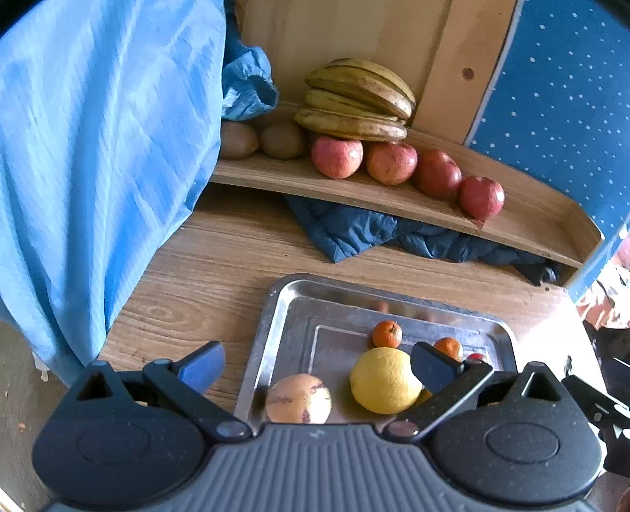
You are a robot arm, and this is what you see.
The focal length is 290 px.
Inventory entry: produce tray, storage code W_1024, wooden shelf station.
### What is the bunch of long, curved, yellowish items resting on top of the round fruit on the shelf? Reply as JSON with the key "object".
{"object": "bananas"}

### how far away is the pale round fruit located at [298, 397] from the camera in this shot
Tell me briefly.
Close to 0.192 meters.

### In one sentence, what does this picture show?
A robotic gripper is positioned over a metal tray of fruit, with a wooden shelf of more fruit behind it.

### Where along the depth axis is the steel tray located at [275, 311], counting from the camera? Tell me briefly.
It's 0.269 meters away.

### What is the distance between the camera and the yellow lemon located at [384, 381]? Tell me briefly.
0.207 meters, roughly.

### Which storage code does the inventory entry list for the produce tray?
W_1024

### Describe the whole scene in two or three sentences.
A black gripper with blue pads reaches over a metal tray holding several pieces of fruit on a wooden surface. Behind it, a wooden shelf holds more fruit, including a bunch of bananas. Light blue fabric hangs on the left, and a blue surface with white dots is on the right.

